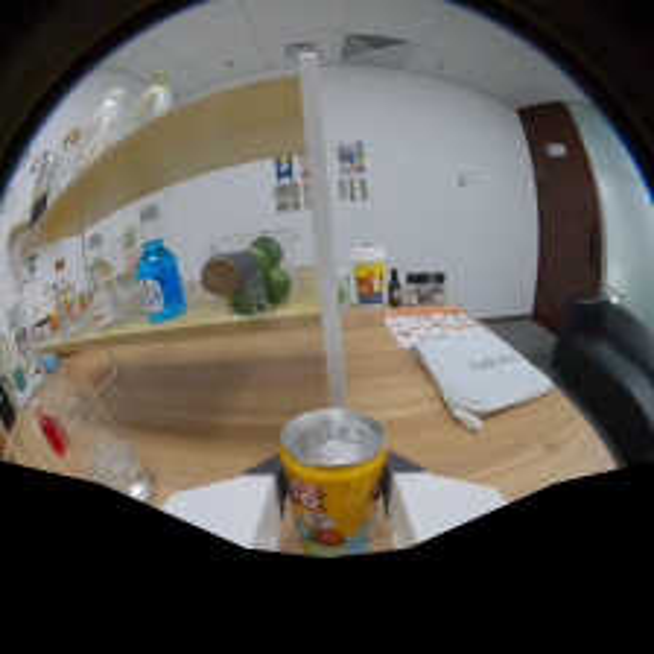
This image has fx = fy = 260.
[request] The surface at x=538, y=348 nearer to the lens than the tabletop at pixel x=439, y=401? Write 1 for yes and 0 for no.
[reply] 0
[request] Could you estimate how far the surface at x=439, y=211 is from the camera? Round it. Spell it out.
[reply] Six feet.
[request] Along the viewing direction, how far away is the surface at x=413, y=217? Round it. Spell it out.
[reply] Six feet.
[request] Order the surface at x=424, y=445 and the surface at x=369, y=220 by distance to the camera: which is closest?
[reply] The surface at x=424, y=445.
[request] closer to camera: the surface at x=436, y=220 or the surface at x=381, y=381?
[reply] The surface at x=381, y=381.
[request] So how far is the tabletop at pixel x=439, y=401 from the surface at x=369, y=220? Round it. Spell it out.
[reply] Six feet.
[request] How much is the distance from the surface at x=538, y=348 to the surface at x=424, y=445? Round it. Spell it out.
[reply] Seven feet.
